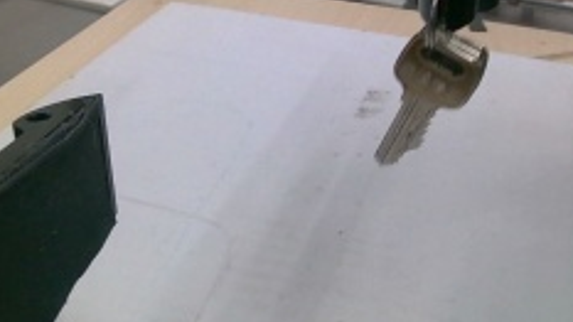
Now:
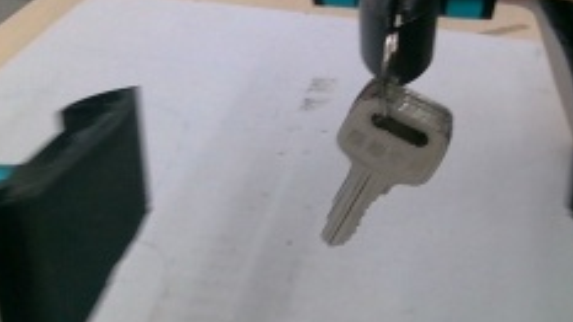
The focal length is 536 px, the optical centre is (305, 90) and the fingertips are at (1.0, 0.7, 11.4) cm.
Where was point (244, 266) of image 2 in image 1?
[298, 249]
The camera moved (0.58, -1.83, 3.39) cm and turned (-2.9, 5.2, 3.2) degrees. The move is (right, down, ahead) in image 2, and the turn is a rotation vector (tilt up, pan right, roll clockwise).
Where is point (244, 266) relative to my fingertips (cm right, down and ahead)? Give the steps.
In image 1: (298, 249)
Lens distortion: small
Corrected for the turn = (298, 249) rotated by (2.9, -5.2, -3.2) degrees = (258, 222)
Disparity in y = 222 - 266 = -44 px
Pixels from centre = 222 - 90 = 132 px
Depth = (focal length * move down - pixels from centre * move ahead) / disparity = (536 * (-1.83) - 132 * 3.39) / (-44) = (-980.88 - 447.48) / (-44) = -1428.36 / (-44) = 32.5 cm
Right of the camera = (x - centre x) * depth / focal length = (244 - 305) * 32.5 / 536 = -3.7 cm
Down from the camera = (y - centre y) * depth / focal length = (266 - 90) * 32.5 / 536 = 10.7 cm
Offset = (right, down, depth) - fingertips = (-3.7, 10.7, 32.5) - (1.0, 0.7, 11.4) = (-4.7, 10.0, 21.1) cm
If I closed now, would that point be between the fingertips? no
